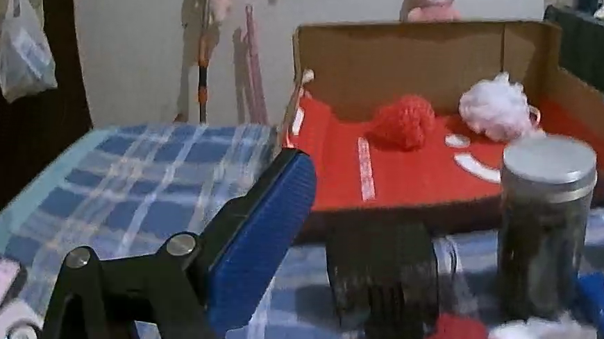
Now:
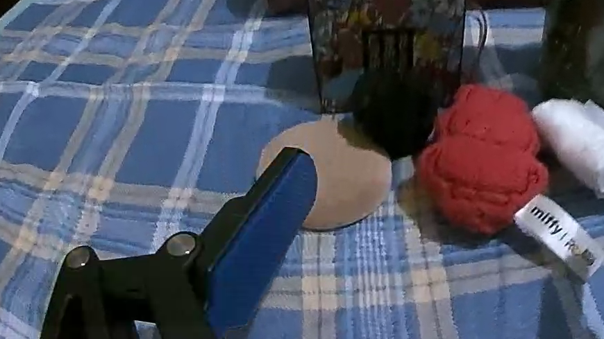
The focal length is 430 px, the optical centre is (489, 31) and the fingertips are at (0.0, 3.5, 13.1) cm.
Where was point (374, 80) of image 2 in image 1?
[381, 328]
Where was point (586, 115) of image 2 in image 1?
[526, 333]
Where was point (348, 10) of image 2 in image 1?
[357, 277]
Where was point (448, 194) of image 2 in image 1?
out of view
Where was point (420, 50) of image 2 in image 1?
[409, 295]
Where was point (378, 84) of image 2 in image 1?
[384, 335]
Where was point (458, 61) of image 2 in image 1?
[436, 294]
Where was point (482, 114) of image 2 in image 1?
out of view
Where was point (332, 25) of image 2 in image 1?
[346, 285]
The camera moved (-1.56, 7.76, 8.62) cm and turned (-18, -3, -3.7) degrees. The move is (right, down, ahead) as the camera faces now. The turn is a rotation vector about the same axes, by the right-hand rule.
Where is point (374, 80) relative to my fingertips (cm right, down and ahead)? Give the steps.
Same point in image 1: (381, 328)
Lens distortion: too large to triangulate
Depth ≈ 17.1 cm
Right of the camera = (x - centre x) × depth / focal length = (374 - 489) × 17.1 / 430 = -4.6 cm
Down from the camera = (y - centre y) × depth / focal length = (80 - 31) × 17.1 / 430 = 1.9 cm
Offset = (right, down, depth) - fingertips = (-4.6, 1.9, 17.1) - (0.0, 3.5, 13.1) = (-4.6, -1.6, 4.0) cm
Between the fingers? no
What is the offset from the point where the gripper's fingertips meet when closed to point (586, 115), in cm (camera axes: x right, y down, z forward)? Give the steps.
Same point in image 1: (526, 333)
Lens distortion: significant, but it mostly cancels in the depth
With the camera's turn undone = (526, 333) rotated by (18, 3, 3.7) degrees = (529, 166)
Disparity in x = 529 - 586 = -57 px
Pixels from centre = 529 - 489 = 40 px
Depth = (focal length × move right - pixels from centre × move ahead) / disparity = (430 × (-1.56) - 40 × 8.62) / (-57) = (-670.8 - 344.8) / (-57) = -1015.6 / (-57) = 17.8 cm
Right of the camera ≈ 4.2 cm
Down from the camera ≈ 3.6 cm
Offset = (right, down, depth) - fingertips = (4.2, 3.6, 17.8) - (0.0, 3.5, 13.1) = (4.2, 0.1, 4.7) cm
Between the fingers? no
